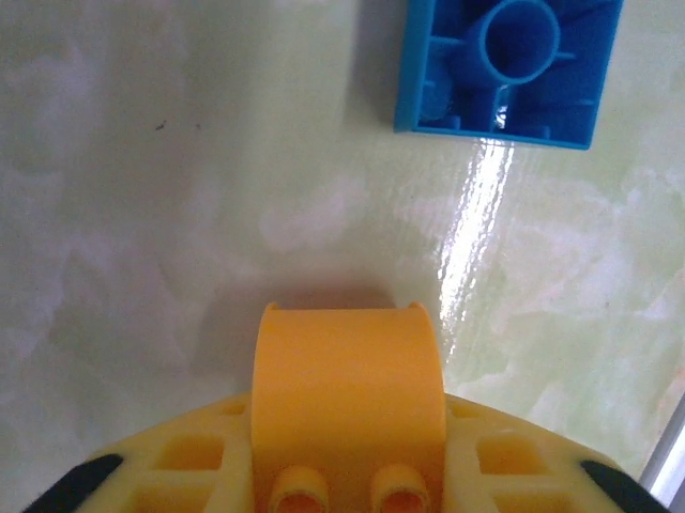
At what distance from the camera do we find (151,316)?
9.9cm

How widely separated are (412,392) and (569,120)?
55mm

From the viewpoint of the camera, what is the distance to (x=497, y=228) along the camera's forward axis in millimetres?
99

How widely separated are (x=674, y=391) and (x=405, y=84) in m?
0.11

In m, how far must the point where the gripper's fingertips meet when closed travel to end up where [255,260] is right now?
0.04

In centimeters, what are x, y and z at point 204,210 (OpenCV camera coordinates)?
(-3.1, -1.0, 9.4)

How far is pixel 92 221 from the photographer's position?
93 millimetres

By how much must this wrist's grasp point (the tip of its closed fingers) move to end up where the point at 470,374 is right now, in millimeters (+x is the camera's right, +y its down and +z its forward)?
(32, 1, 14)

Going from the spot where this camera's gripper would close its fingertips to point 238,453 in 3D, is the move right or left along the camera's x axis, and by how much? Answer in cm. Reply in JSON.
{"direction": "left", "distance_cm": 1.7}

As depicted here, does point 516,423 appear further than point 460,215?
No

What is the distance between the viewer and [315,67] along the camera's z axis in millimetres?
88

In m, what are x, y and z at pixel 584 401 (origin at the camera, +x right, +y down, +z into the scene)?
(0.066, 0.040, 0.113)

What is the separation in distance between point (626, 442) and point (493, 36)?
0.12 metres

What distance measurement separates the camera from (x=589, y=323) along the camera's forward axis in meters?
0.11

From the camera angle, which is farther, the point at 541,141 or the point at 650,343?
the point at 650,343

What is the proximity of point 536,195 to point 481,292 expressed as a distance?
26 mm

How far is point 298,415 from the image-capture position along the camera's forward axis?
0.220 ft

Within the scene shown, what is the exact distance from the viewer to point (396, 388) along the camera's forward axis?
0.07m

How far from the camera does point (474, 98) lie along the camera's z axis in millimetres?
80

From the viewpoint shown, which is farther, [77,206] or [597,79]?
[77,206]

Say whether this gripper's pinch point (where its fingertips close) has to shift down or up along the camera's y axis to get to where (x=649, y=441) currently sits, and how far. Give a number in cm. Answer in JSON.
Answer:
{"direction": "down", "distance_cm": 2.3}

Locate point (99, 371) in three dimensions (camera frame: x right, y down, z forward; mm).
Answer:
(-60, 28, 102)

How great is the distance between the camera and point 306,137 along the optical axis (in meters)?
0.09

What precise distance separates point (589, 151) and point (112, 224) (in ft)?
0.36

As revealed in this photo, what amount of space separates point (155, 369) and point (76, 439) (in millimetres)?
30
